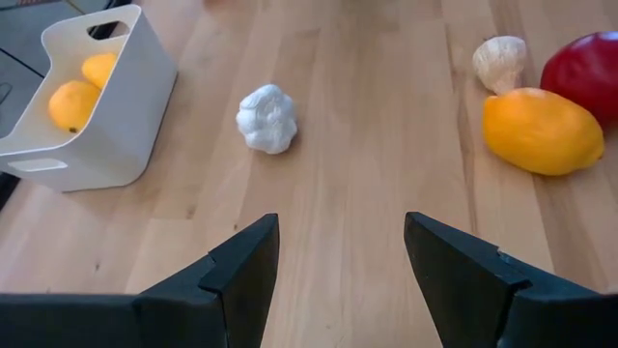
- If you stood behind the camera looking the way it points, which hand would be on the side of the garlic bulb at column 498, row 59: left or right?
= right
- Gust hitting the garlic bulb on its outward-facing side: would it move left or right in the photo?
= left
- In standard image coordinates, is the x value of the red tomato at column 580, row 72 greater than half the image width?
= yes
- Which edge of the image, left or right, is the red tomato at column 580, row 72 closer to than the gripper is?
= right
